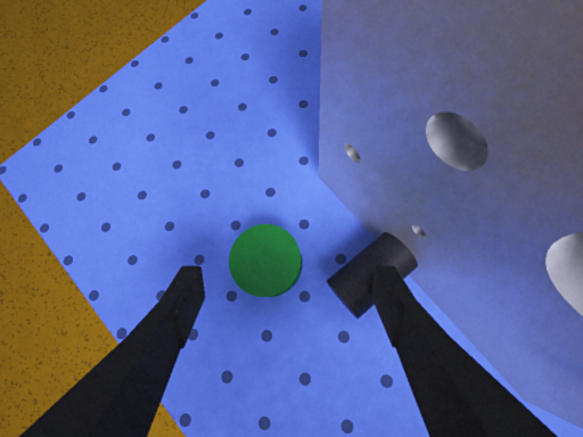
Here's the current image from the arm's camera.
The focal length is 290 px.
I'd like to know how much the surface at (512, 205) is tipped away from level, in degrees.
90°
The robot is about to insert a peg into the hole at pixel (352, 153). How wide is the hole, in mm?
10 millimeters
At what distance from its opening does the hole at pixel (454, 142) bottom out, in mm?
11 millimeters
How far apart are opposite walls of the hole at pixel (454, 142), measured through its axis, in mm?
18 millimeters
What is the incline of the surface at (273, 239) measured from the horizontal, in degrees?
0°
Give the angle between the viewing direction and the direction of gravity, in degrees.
16°
